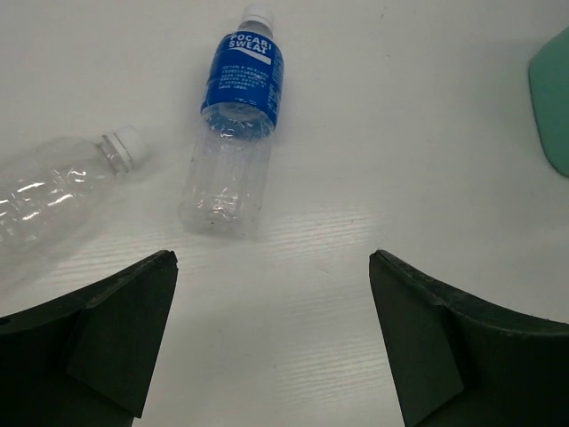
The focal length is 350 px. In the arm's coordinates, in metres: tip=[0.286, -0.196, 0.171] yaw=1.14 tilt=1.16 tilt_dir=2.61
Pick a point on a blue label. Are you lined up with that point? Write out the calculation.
Blue label: at (245, 73)
Spot straight below the gripper: (236, 283)
Offset right in the picture ≈ -0.005 m (measured parallel to the ground, though from here the point appears right of the landing spot)
Offset up in the picture ≈ 0.161 m
Picture right, in the arm's axes = (cos(yaw), sin(yaw)) = (cos(1.14), sin(1.14)) = (0.418, 0.909)
Picture up, in the arm's axes = (-sin(yaw), cos(yaw)) = (-0.909, 0.418)
Move = offset right * picture right + offset up * picture up = -0.005 * (0.418, 0.909) + 0.161 * (-0.909, 0.418) = (-0.148, 0.063) m
New position = tip + move = (0.286, -0.196) + (-0.148, 0.063) = (0.138, -0.133) m
Length of the move = sqrt((-0.148)^2 + 0.063^2) = 0.161 m
Lined up (within 0.02 m)? 0.161 >= 0.02, so no
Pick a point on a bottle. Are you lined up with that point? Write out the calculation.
Bottle: at (222, 197)
Spot straight below the gripper: (236, 283)
Offset right in the picture ≈ -0.015 m
Offset up in the picture ≈ 0.076 m
Picture right, in the arm's axes = (cos(yaw), sin(yaw)) = (cos(1.14), sin(1.14)) = (0.418, 0.909)
Picture up, in the arm's axes = (-sin(yaw), cos(yaw)) = (-0.909, 0.418)
Move = offset right * picture right + offset up * picture up = -0.015 * (0.418, 0.909) + 0.076 * (-0.909, 0.418) = (-0.075, 0.018) m
New position = tip + move = (0.286, -0.196) + (-0.075, 0.018) = (0.211, -0.178) m
Length of the move = sqrt((-0.075)^2 + 0.018^2) = 0.077 m
Lined up (within 0.02 m)? 0.077 >= 0.02, so no
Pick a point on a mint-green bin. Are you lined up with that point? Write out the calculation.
Mint-green bin: at (549, 64)
Spot straight below the gripper: (236, 283)
Offset right in the picture ≈ 0.343 m
Offset up in the picture ≈ 0.247 m
Picture right, in the arm's axes = (cos(yaw), sin(yaw)) = (cos(1.14), sin(1.14)) = (0.418, 0.909)
Picture up, in the arm's axes = (-sin(yaw), cos(yaw)) = (-0.909, 0.418)
Move = offset right * picture right + offset up * picture up = 0.343 * (0.418, 0.909) + 0.247 * (-0.909, 0.418) = (-0.081, 0.415) m
New position = tip + move = (0.286, -0.196) + (-0.081, 0.415) = (0.205, 0.219) m
Length of the move = sqrt((-0.081)^2 + 0.415^2) = 0.423 m
Lined up (within 0.02 m)? 0.423 >= 0.02, so no
